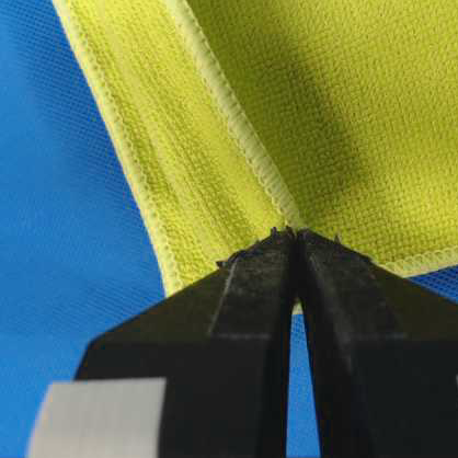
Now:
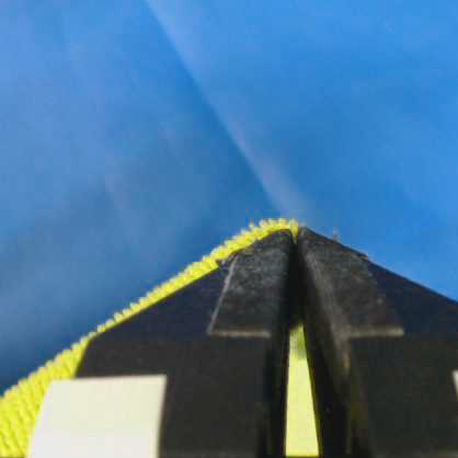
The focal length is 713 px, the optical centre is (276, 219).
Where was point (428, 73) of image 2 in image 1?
out of view
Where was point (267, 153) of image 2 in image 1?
out of view
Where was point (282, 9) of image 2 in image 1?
out of view
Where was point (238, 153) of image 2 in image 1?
out of view
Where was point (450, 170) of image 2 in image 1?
out of view
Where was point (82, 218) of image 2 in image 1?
out of view
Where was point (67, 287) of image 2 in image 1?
out of view
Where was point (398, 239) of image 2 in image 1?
out of view
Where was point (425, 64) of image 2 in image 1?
out of view
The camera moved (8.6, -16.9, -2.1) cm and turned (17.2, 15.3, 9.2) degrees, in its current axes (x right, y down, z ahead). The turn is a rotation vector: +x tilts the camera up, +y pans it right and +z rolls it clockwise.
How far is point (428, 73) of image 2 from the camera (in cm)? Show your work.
In image 1: out of view, so can't triangulate
Estimated depth ≈ 27.2 cm
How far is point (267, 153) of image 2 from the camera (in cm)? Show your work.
In image 1: out of view, so can't triangulate
Estimated depth ≈ 26.6 cm
